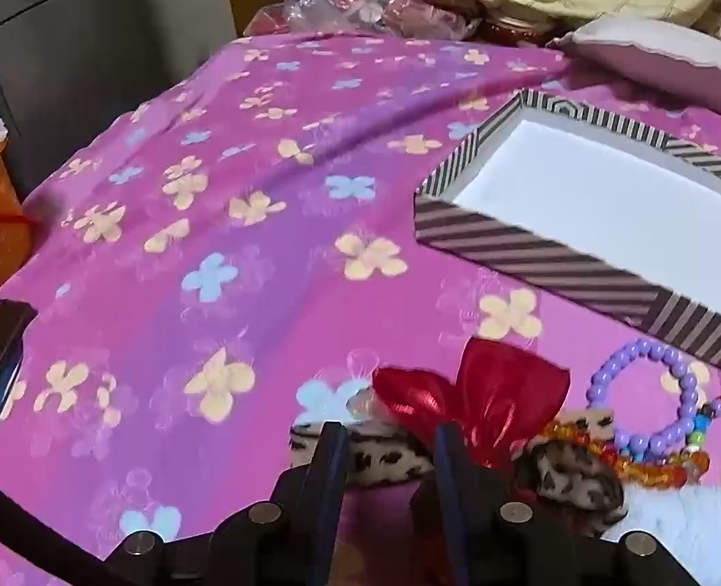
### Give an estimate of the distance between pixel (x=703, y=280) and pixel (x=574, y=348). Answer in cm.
Around 12.9 cm, point to point.

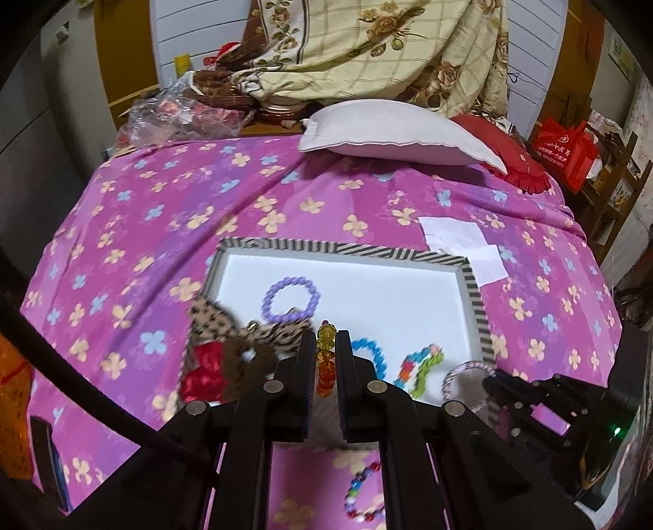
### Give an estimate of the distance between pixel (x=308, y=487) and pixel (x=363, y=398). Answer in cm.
Around 20.2 cm, point to point.

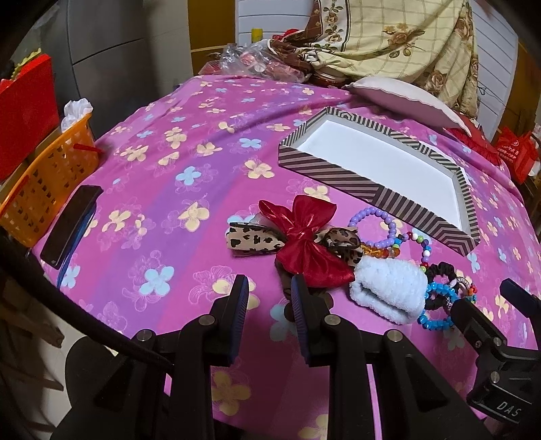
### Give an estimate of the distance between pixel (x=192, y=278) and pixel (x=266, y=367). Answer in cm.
Around 11.0 cm, point to point.

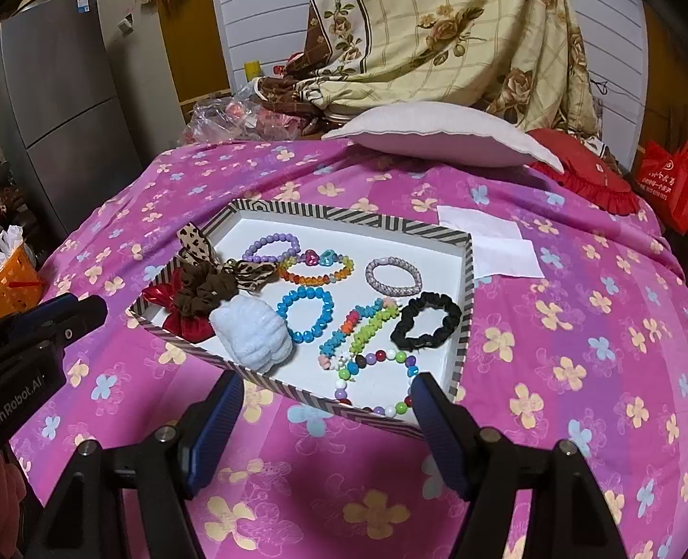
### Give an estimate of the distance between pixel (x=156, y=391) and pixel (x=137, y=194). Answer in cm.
Around 57.9 cm, point to point.

